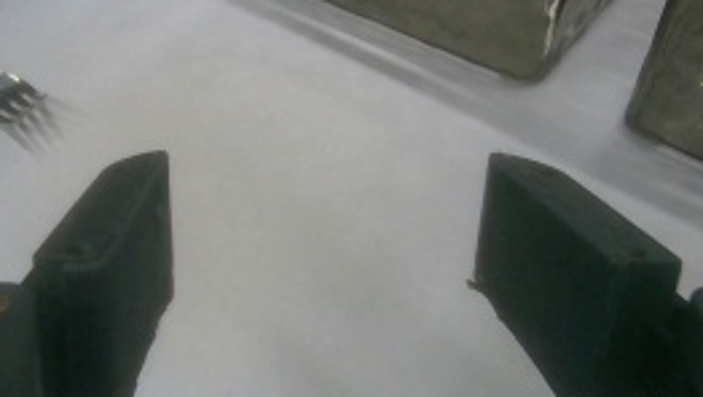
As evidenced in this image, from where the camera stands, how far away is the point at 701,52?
18.0 cm

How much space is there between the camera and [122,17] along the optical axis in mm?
286

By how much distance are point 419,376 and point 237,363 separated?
5.4 centimetres

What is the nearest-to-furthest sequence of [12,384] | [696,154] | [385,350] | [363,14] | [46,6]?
[12,384] → [385,350] → [696,154] → [363,14] → [46,6]

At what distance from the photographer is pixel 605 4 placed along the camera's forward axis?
0.25 metres

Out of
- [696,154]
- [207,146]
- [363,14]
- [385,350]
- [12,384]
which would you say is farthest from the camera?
[363,14]

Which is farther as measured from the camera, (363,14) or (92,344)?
(363,14)

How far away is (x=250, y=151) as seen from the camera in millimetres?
227

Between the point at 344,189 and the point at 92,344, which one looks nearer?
the point at 92,344

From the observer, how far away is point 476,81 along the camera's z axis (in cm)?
23.8

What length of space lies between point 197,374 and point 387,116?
118 mm

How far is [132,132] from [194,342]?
10.1cm

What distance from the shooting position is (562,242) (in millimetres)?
83

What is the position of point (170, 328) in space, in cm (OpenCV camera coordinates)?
(-5.9, 4.2, 18.6)

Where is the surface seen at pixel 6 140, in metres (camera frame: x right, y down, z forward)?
(-0.153, -0.025, 0.240)

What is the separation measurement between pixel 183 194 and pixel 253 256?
4.1cm

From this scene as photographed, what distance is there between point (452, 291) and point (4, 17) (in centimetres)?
28.0

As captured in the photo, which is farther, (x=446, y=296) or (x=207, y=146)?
(x=207, y=146)

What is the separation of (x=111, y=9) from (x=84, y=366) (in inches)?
10.74

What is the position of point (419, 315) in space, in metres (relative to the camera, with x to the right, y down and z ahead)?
(0.020, 0.035, 0.185)

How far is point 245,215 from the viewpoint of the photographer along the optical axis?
0.21 metres

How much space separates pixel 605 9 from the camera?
253 mm

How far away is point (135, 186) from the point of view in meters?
0.08
